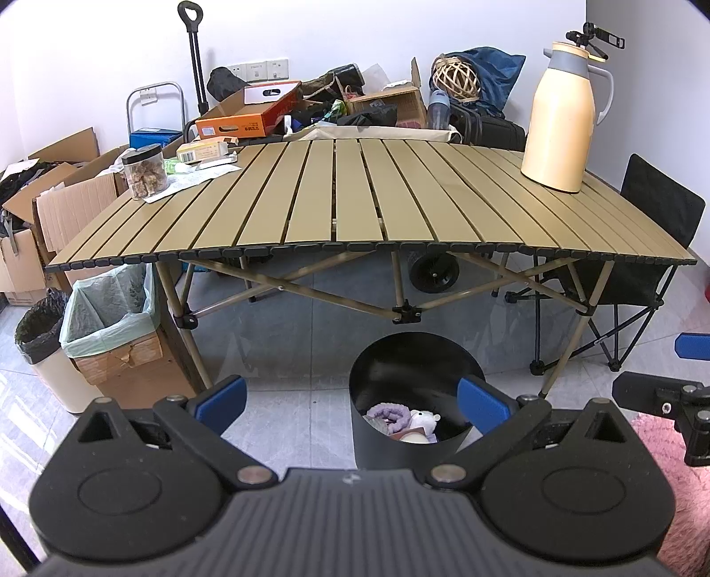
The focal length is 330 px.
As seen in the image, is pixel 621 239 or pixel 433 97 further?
pixel 433 97

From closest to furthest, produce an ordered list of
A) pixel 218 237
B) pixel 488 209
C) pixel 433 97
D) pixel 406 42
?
pixel 218 237 → pixel 488 209 → pixel 433 97 → pixel 406 42

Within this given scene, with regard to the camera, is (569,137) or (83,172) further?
(83,172)

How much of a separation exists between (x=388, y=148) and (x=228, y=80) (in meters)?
0.822

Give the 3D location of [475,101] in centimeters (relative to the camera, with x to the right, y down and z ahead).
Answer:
(46.5, -74.2, 105.1)

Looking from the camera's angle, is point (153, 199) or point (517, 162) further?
point (517, 162)

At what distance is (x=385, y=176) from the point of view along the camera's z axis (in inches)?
21.82

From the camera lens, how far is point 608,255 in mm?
375

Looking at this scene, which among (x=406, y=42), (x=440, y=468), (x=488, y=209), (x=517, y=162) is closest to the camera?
(x=440, y=468)

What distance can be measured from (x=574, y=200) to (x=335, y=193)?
1.528 ft

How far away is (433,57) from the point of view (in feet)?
3.523

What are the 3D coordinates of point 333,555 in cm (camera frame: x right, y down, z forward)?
(-0.3, 3.9, 3.9)

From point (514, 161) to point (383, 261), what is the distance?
0.639 meters

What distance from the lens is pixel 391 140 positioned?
78.7 centimetres

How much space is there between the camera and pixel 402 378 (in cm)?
64.6

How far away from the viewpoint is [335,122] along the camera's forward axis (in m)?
0.879

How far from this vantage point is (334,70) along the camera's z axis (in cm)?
100.7

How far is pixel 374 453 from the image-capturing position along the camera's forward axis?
480 millimetres

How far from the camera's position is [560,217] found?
45.8 centimetres

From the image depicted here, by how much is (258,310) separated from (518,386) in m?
0.806

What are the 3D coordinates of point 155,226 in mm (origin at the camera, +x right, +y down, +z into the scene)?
(-301, -107, 434)

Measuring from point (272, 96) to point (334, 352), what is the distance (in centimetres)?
90.1

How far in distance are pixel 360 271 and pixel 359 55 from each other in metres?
0.881
